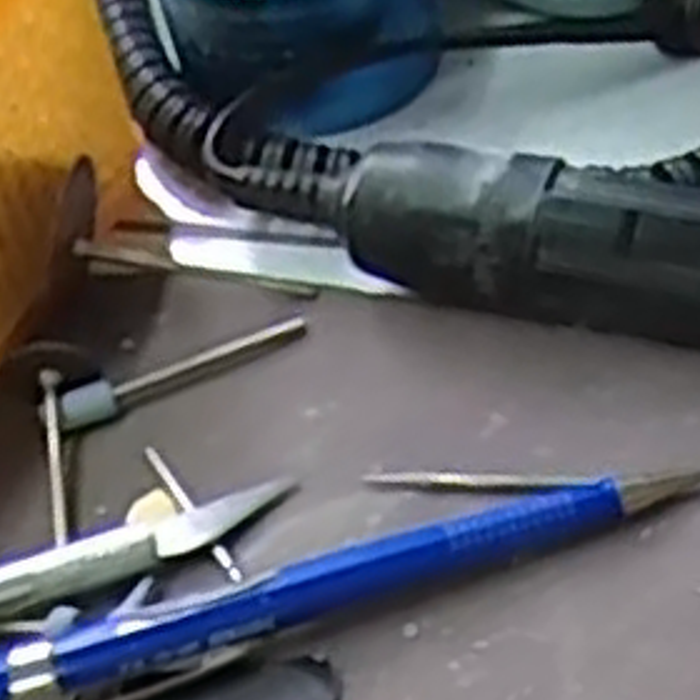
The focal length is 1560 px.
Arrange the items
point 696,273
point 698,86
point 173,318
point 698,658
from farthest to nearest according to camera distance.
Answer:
point 698,86 > point 173,318 > point 696,273 > point 698,658

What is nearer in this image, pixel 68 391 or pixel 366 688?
pixel 366 688

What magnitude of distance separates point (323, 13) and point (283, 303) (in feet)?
0.220

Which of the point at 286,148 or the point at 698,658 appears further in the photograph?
the point at 286,148

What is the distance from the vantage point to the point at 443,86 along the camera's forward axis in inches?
13.77

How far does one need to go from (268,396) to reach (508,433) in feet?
0.148

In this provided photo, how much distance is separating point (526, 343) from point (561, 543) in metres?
0.048

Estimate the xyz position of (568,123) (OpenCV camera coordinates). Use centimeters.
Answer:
(4.8, -5.0, 34.2)

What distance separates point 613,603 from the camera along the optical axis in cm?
23.8

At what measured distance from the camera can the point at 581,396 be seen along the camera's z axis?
27.0cm

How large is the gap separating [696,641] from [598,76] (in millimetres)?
150

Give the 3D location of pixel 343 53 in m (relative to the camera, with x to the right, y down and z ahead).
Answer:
(-0.001, -0.061, 0.329)

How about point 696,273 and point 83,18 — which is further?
point 83,18

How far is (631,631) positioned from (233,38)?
157 millimetres

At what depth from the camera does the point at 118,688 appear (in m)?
0.238

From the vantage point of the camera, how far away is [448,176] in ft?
0.912

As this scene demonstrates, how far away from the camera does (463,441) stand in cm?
26.8

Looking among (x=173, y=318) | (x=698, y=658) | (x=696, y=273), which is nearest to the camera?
(x=698, y=658)

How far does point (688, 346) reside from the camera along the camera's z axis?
10.66 inches

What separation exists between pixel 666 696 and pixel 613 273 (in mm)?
76

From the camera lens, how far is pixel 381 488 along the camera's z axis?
262 mm

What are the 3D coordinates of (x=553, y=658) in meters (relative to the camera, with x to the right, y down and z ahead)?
(0.031, 0.047, 0.233)

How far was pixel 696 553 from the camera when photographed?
24.2 centimetres
